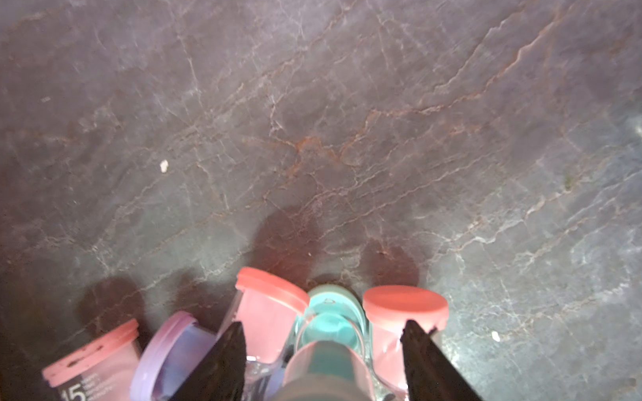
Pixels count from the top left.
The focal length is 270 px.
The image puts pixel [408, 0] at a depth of 17.1 cm.
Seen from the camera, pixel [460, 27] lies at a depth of 16.8 cm.
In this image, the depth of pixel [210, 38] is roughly 17.8 cm.
